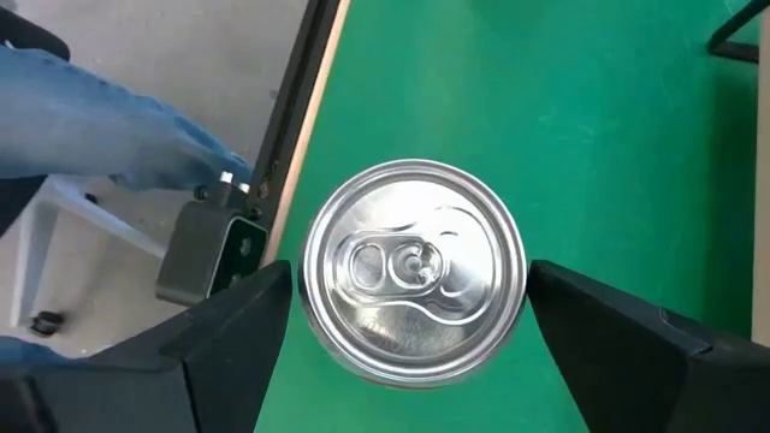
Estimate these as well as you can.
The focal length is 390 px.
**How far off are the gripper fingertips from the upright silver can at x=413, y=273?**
about 1.2 cm

